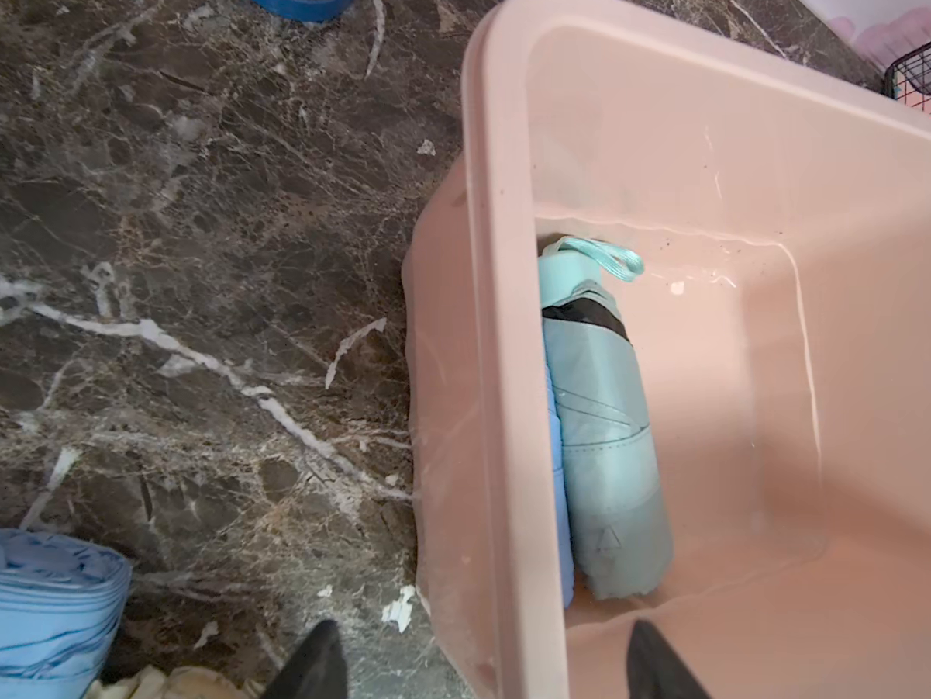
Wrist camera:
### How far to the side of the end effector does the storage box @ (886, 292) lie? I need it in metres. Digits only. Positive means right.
0.22

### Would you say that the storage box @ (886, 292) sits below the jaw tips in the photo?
no

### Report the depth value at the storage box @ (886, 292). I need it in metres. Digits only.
0.28

